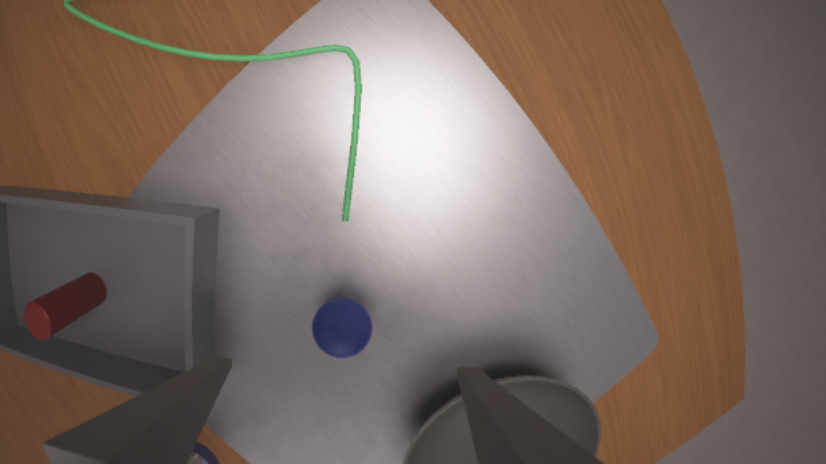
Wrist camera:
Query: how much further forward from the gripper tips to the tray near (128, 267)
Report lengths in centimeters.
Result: The tray near (128, 267) is 14.9 cm ahead.
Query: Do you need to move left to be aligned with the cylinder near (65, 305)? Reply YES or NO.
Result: YES
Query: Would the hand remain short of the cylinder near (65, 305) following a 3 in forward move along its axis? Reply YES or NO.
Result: YES
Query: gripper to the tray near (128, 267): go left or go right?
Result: Left, that's it.
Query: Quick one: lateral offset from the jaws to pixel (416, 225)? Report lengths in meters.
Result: 0.042 m right, approximately.
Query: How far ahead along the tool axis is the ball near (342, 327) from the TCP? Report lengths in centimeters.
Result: Roughly 11.2 cm ahead of the tips.
